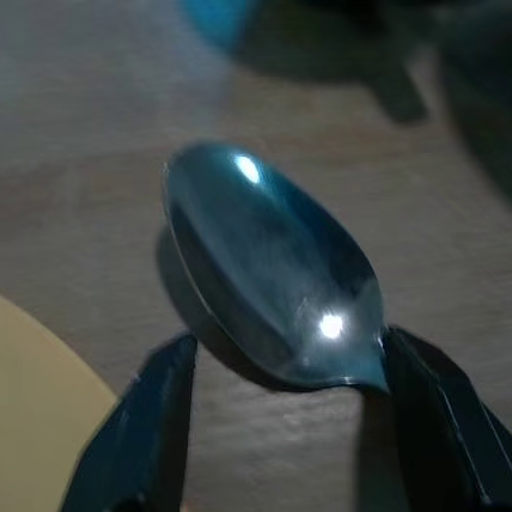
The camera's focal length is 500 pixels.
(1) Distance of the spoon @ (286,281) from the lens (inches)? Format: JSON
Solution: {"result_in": 4.0}
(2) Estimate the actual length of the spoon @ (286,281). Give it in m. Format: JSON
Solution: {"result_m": 0.066}
